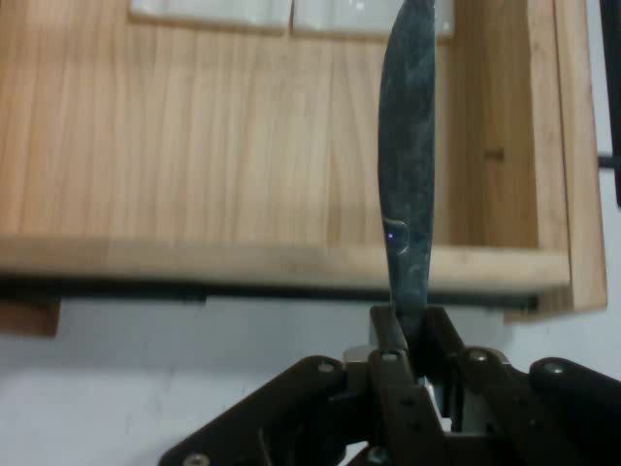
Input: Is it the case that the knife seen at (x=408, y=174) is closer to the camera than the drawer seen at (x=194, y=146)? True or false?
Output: true
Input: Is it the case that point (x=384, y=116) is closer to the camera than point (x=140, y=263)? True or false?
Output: true
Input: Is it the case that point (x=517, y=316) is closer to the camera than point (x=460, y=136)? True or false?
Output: true
